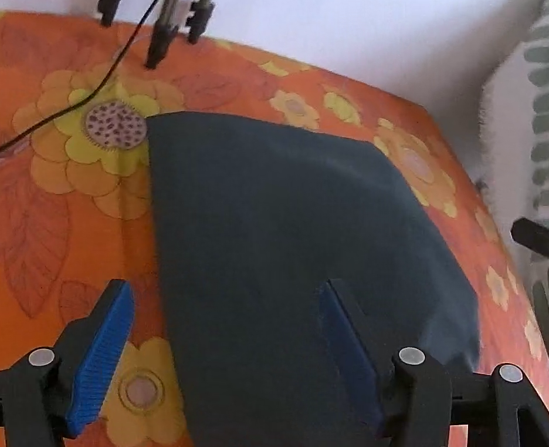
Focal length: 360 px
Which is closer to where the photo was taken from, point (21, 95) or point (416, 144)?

point (21, 95)

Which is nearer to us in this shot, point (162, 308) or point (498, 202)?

point (162, 308)

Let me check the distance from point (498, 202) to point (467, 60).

25.0 cm

